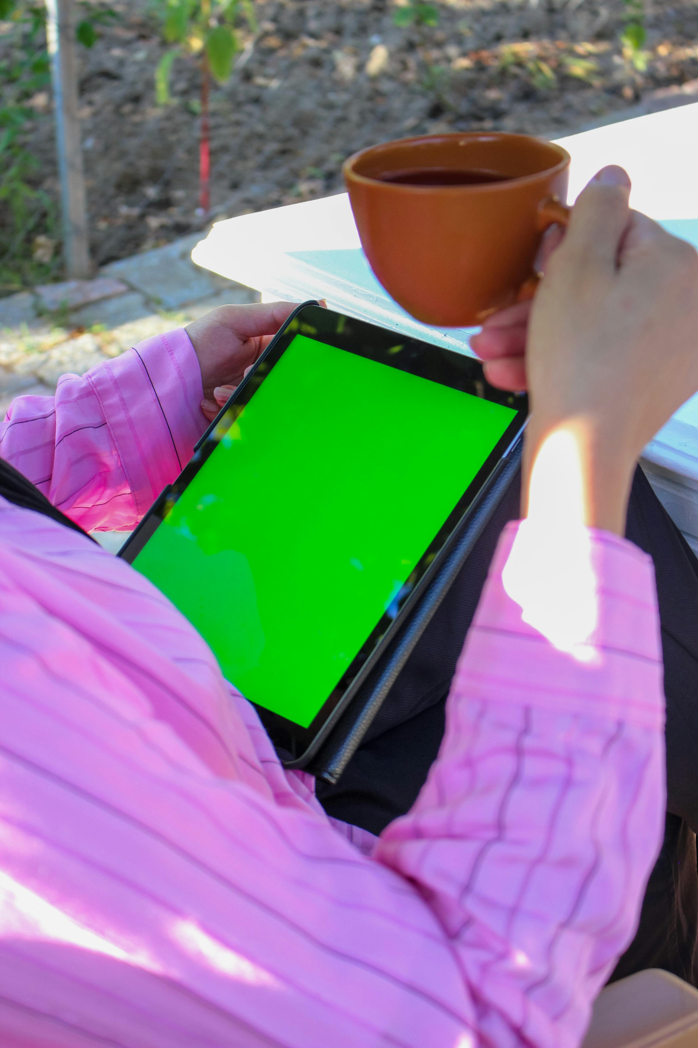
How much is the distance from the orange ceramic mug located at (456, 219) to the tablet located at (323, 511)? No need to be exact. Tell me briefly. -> About 209 millimeters.
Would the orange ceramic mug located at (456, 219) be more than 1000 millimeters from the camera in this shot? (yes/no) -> No
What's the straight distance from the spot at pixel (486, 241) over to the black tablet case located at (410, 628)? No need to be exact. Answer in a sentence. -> That's roughly 214 millimeters.
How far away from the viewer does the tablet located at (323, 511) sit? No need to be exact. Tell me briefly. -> About 764 millimeters from the camera.
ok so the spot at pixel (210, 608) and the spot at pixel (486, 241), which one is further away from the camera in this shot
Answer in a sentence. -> The spot at pixel (210, 608), it's more distant.
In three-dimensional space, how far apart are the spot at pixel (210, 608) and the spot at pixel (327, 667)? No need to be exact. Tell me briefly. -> Somewhere around 77 millimeters.
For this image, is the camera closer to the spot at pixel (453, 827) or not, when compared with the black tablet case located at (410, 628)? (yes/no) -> Yes
